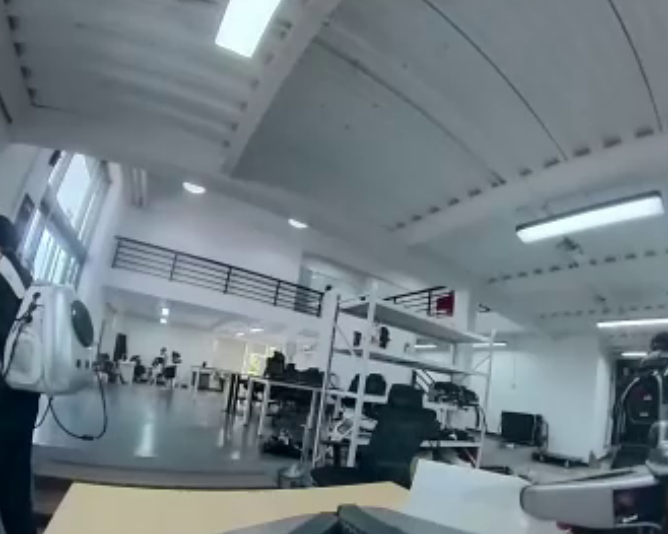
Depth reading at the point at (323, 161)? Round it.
8 feet
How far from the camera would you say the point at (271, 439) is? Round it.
9 feet
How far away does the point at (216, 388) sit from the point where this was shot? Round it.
16 feet
